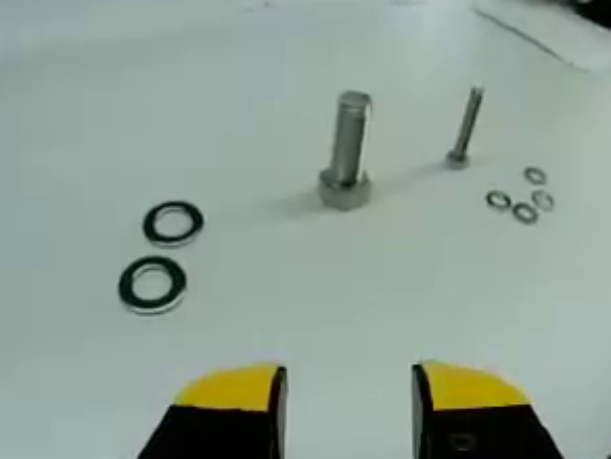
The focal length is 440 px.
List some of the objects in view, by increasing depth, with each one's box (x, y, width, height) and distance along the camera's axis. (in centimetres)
- small metal ring: [117, 256, 69, 58]; 19.8 cm
- large metal bolt: [318, 90, 52, 122]; 26.3 cm
- large metal bolt: [446, 86, 37, 84]; 31.4 cm

